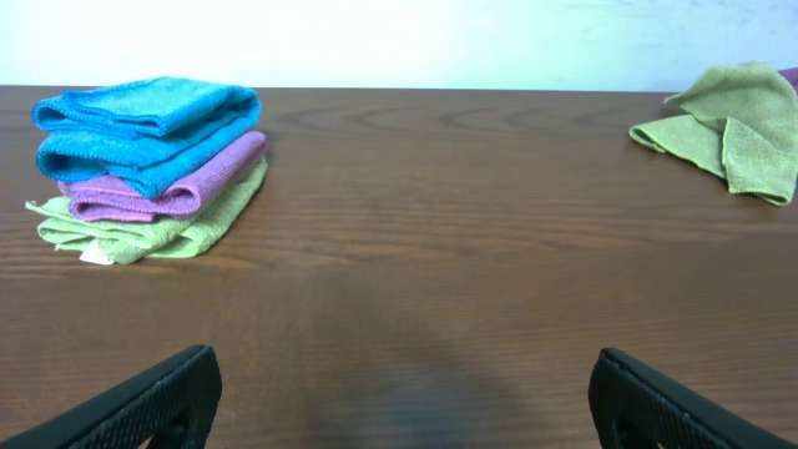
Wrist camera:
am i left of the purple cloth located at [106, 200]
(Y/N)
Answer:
N.
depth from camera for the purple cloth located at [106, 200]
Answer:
Approximately 28.0 cm.
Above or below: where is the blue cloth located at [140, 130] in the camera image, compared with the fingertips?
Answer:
Above.
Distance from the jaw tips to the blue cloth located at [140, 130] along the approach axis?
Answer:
Approximately 21.3 cm.
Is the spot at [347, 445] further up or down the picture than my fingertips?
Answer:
Down.
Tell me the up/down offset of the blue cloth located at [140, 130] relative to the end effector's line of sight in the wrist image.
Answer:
Up: 0.8 cm.
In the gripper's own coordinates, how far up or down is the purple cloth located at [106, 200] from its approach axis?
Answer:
Down: 3.5 cm.
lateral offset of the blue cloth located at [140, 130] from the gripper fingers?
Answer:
Left: 18.5 cm.
